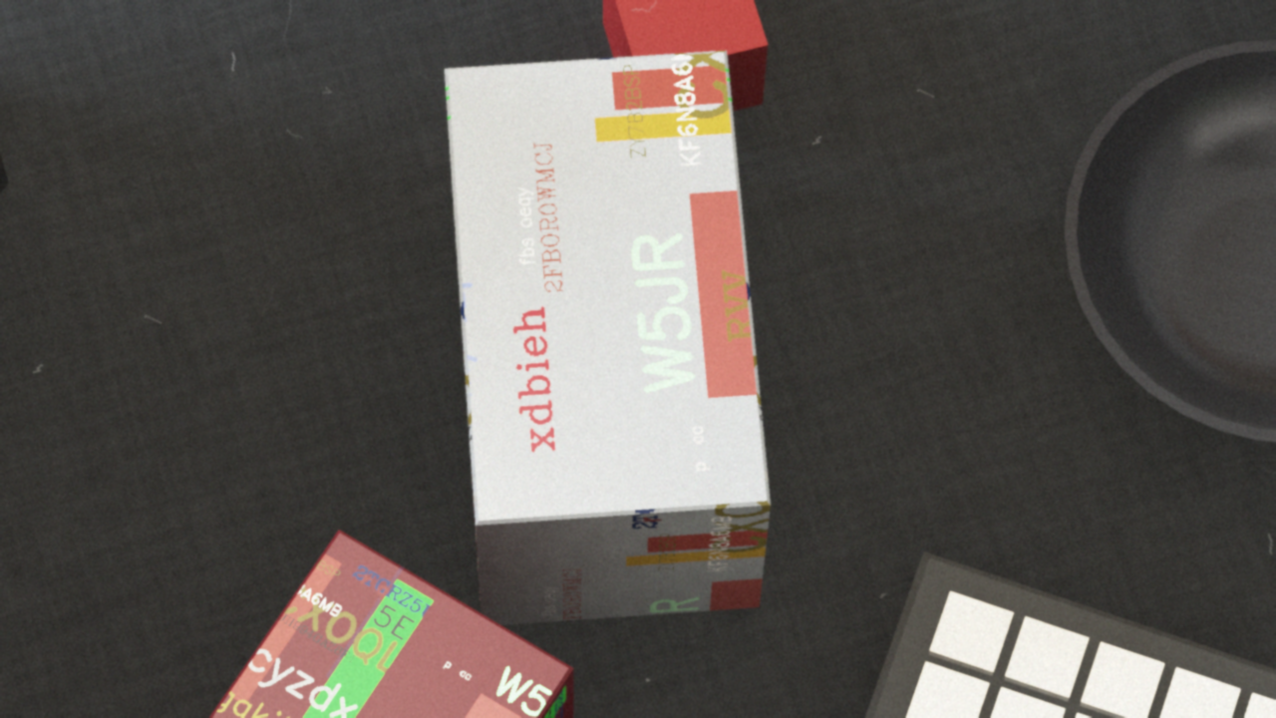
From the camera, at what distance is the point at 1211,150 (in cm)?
112.7

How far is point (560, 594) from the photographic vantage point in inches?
41.96

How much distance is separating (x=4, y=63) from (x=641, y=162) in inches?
7.40

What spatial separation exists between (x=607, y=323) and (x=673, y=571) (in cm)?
6.4

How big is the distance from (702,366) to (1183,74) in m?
0.16

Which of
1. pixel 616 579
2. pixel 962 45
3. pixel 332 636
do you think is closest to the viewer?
pixel 332 636

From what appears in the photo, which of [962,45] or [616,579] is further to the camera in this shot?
[962,45]

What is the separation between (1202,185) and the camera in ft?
3.70

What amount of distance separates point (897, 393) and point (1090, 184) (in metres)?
0.07

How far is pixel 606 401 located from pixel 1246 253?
18.8 centimetres

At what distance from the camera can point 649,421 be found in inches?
40.47

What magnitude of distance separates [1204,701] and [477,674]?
0.19m

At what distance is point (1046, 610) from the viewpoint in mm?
1071

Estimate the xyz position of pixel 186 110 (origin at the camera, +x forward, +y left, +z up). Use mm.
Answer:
(1137, 116, 64)

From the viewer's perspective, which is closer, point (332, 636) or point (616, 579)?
point (332, 636)

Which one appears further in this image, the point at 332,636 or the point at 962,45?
the point at 962,45

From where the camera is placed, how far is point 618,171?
1053 millimetres

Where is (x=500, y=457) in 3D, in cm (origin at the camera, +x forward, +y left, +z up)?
(102.4, 3.2, -2.3)

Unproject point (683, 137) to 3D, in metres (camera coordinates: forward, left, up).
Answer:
(1.057, -0.011, 0.053)

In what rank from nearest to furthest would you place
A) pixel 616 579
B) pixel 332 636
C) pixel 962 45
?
pixel 332 636 → pixel 616 579 → pixel 962 45

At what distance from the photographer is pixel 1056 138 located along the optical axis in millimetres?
1137

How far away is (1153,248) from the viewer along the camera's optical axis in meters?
1.12

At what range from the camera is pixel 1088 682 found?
1061 millimetres
